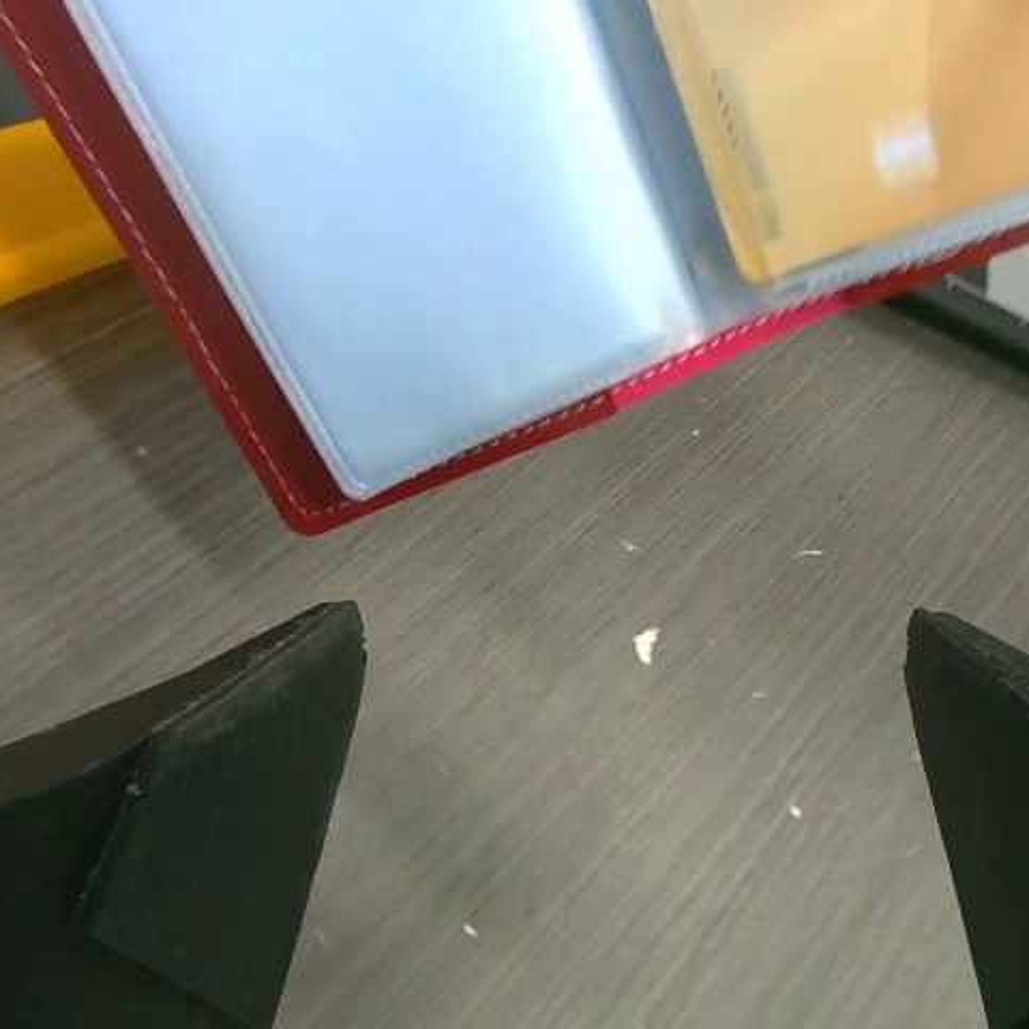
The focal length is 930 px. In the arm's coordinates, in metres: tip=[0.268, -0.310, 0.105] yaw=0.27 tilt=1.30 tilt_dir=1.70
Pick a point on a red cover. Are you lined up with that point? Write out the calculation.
Red cover: pixel (146, 226)
Where the gripper would land if it went straight down: (473, 720)
Error right in the picture ≈ -0.078 m
Error up in the picture ≈ 0.045 m
Picture right, in the arm's axes = (cos(yaw), sin(yaw)) = (cos(0.27), sin(0.27)) = (0.964, 0.267)
Picture up, in the arm's axes = (-sin(yaw), cos(yaw)) = (-0.267, 0.964)
Move = error right · picture right + error up · picture up = -0.078 · (0.964, 0.267) + 0.045 · (-0.267, 0.964) = (-0.087, 0.023) m
Target = tip + move = (0.268, -0.310) + (-0.087, 0.023) = (0.181, -0.287) m
Length of the move = √((-0.087)² + 0.023²) = 0.090 m
Lined up (within 0.02 m)? 0.090 ≥ 0.02, so no
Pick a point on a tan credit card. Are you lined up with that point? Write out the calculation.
Tan credit card: pixel (886, 112)
Where the gripper would land if it went straight down: (473, 720)
Error right in the picture ≈ 0.012 m
Error up in the picture ≈ 0.061 m
Picture right, in the arm's axes = (cos(yaw), sin(yaw)) = (cos(0.27), sin(0.27)) = (0.964, 0.267)
Picture up, in the arm's axes = (-sin(yaw), cos(yaw)) = (-0.267, 0.964)
Move = error right · picture right + error up · picture up = 0.012 · (0.964, 0.267) + 0.061 · (-0.267, 0.964) = (-0.005, 0.062) m
Target = tip + move = (0.268, -0.310) + (-0.005, 0.062) = (0.263, -0.248) m
Length of the move = √((-0.005)² + 0.062²) = 0.062 m
Lined up (within 0.02 m)? 0.062 ≥ 0.02, so no
